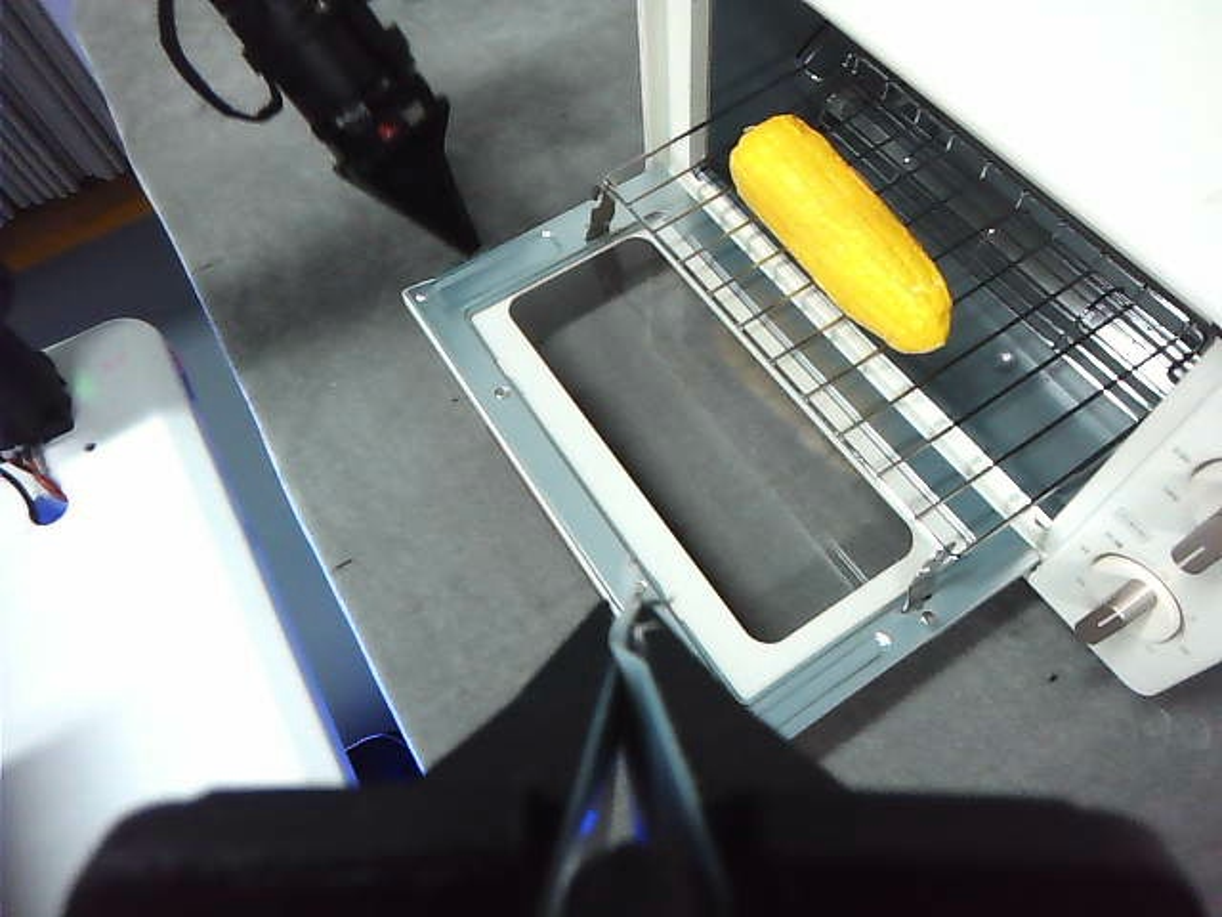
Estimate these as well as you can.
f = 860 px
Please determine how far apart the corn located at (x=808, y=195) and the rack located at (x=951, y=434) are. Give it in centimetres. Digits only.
12.4
